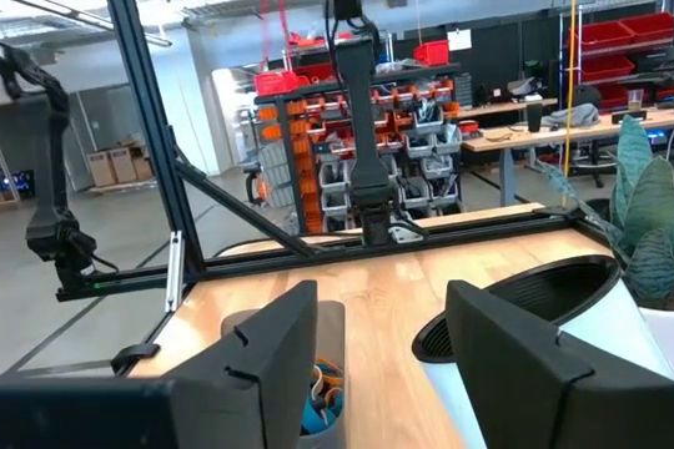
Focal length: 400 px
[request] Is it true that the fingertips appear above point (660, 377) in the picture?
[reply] yes
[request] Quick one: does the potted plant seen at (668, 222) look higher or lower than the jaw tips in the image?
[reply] higher
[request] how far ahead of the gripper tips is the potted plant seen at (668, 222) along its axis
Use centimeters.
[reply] 23.0 cm
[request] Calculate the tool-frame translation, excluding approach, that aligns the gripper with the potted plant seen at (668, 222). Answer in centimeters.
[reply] right by 27.4 cm, down by 6.3 cm
